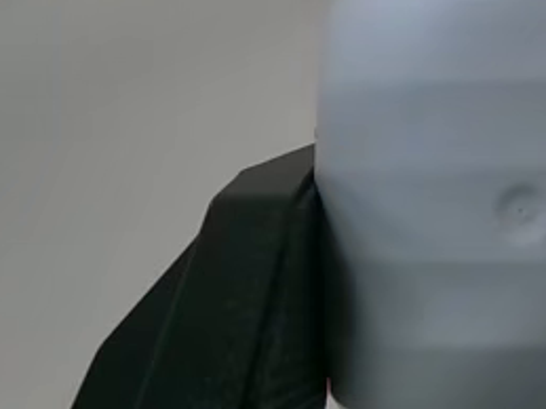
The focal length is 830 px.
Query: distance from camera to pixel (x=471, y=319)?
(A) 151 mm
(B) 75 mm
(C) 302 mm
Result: (B)
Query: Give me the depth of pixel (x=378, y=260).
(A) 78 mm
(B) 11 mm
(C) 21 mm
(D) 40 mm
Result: (A)
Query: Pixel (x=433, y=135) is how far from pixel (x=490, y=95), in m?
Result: 0.006 m
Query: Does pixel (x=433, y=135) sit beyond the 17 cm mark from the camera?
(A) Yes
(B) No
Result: (B)
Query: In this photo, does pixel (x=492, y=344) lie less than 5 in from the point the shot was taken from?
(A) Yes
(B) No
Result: (A)
